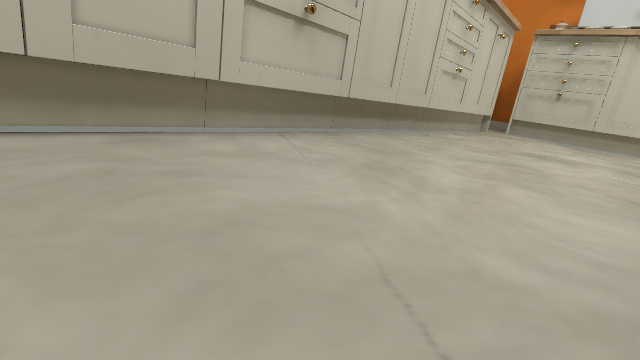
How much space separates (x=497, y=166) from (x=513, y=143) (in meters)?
1.302

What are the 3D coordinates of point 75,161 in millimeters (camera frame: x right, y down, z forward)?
(-400, -30, 534)

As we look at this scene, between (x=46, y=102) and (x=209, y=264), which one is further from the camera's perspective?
(x=46, y=102)

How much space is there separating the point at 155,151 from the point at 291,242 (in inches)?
17.54

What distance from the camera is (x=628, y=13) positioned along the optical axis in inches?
100.41

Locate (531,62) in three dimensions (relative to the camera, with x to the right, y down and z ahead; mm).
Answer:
(1852, -1029, 2861)

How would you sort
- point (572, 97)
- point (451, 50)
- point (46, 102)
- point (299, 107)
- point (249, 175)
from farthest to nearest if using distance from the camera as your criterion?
point (572, 97)
point (451, 50)
point (299, 107)
point (46, 102)
point (249, 175)

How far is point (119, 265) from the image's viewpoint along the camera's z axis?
0.282 m

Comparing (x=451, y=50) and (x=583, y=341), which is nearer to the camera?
(x=583, y=341)

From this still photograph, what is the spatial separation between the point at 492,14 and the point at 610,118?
1.312 m

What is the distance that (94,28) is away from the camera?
65.6cm

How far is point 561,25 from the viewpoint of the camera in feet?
9.509

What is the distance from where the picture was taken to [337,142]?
1.134 meters

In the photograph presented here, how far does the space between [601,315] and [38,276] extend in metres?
0.496

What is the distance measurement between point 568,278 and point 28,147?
839 mm

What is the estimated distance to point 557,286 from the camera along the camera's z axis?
358mm

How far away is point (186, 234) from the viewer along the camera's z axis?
1.153 feet

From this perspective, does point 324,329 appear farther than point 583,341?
No

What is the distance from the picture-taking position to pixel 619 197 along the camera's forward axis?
900 mm

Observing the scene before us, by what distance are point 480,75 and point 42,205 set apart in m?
2.711

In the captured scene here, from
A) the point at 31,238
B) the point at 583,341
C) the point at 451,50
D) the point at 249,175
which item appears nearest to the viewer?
the point at 583,341

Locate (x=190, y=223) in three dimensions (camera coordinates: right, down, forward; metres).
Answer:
(-0.150, 0.050, 0.378)

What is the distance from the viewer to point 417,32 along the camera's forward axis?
1.604m
